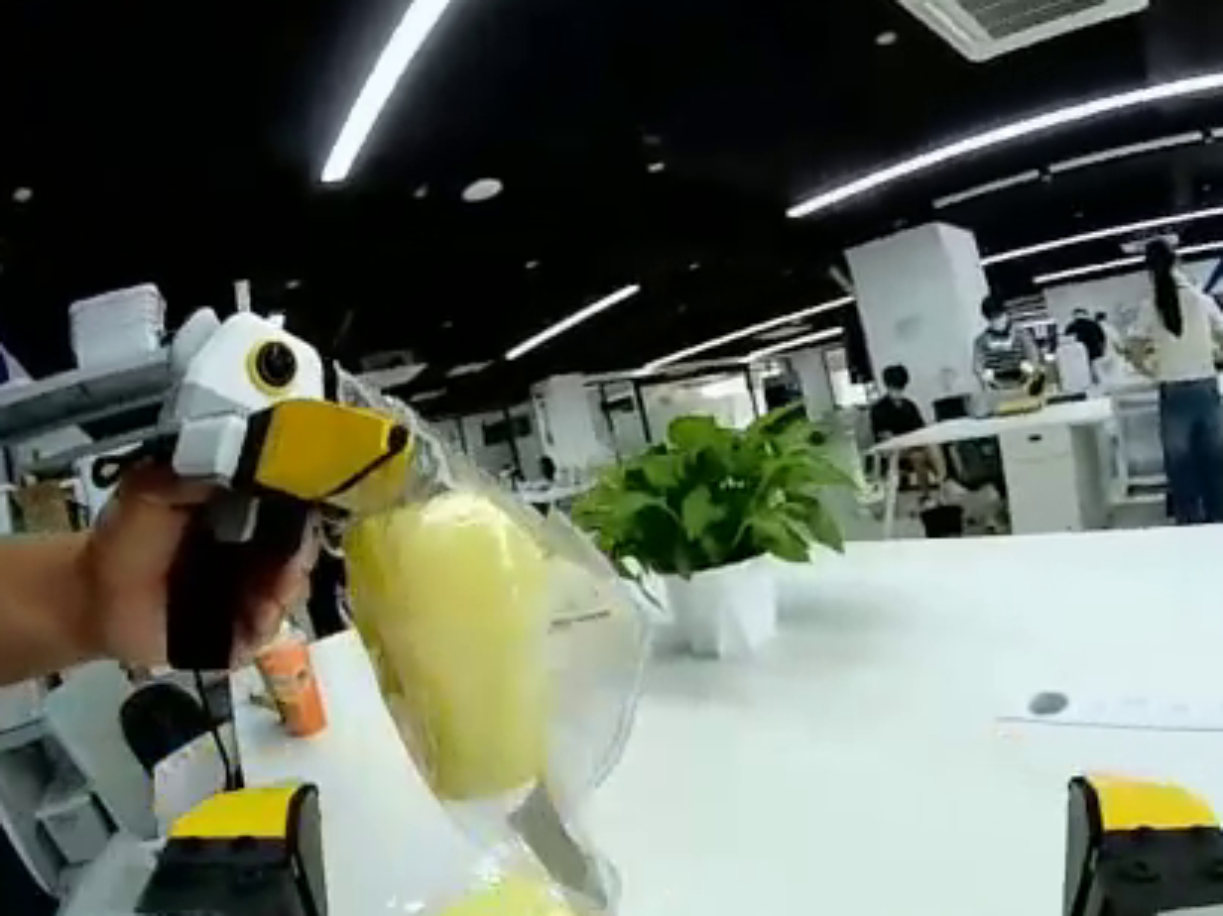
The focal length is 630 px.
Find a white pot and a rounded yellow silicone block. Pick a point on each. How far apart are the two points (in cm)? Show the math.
White pot: at (721, 608), depth ≈ 80.2 cm
Rounded yellow silicone block: at (441, 572), depth ≈ 12.7 cm
Gap across the image ≈ 14.0 cm
Depth gap = 80.2 - 12.7 = 67.5 cm
Total distance = √(gap across the image² + depth gap²) = √(14.0² + 67.5²) = 68.9 cm
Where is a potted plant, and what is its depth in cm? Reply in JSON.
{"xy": [721, 498], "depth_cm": 77.2}
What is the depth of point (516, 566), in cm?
13.1
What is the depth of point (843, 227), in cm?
512.1
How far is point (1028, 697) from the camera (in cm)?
51.8
